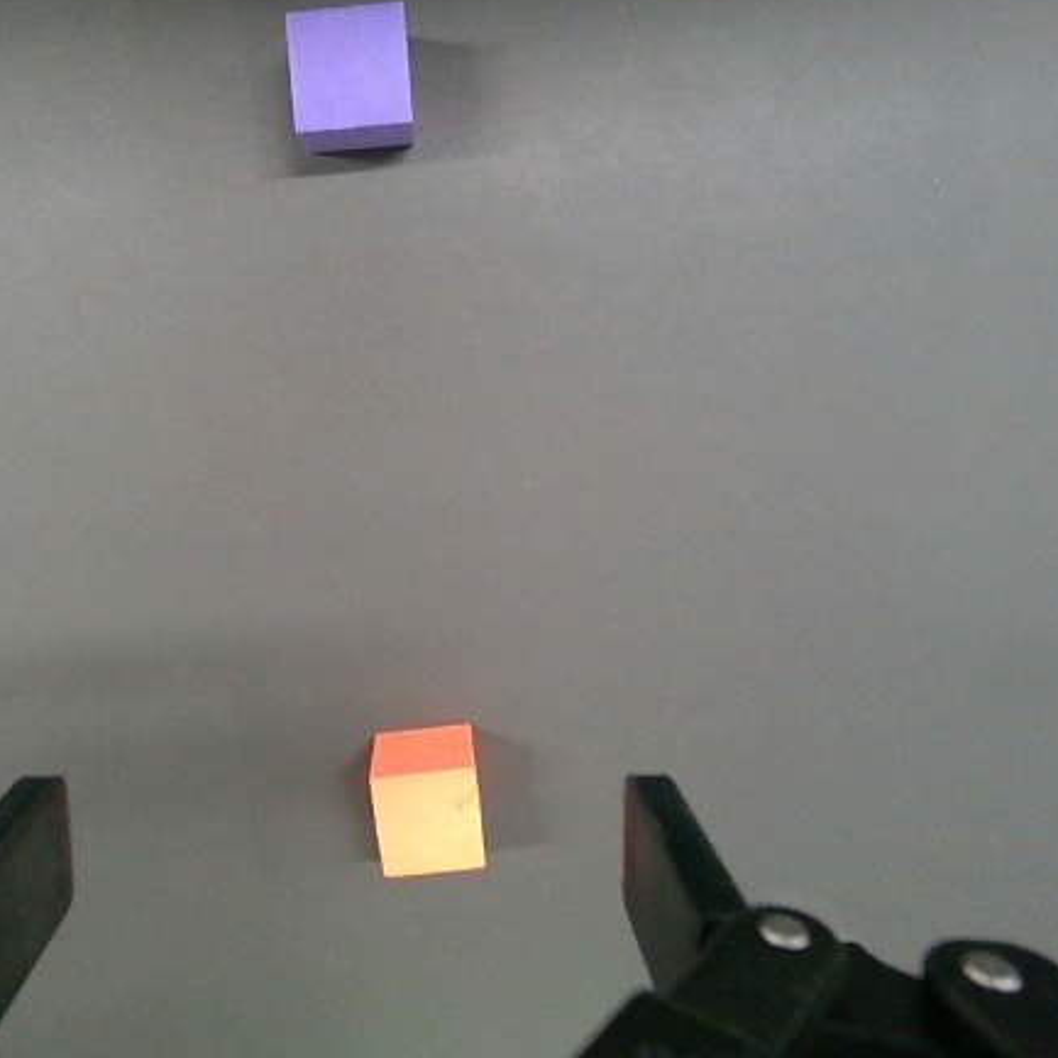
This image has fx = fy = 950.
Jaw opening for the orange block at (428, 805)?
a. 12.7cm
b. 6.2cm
b

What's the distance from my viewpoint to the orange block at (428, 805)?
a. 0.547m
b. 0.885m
a

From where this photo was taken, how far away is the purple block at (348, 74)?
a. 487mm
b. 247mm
a

